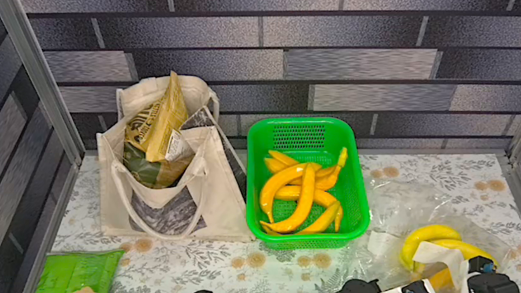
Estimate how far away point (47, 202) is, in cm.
113.9
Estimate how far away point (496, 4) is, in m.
0.96
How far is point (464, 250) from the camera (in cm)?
91.4
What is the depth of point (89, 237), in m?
1.07
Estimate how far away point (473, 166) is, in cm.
121.4
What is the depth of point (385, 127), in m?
1.23
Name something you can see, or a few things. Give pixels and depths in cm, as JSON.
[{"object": "beige canvas tote bag", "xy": [205, 200], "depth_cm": 92.0}, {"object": "green plastic basket", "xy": [313, 141], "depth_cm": 121.5}, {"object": "snack packets in tote", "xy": [150, 127], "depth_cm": 95.2}]
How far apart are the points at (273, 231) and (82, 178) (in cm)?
52.6
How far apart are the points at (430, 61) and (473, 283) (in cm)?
60.1
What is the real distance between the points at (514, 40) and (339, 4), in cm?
40.9
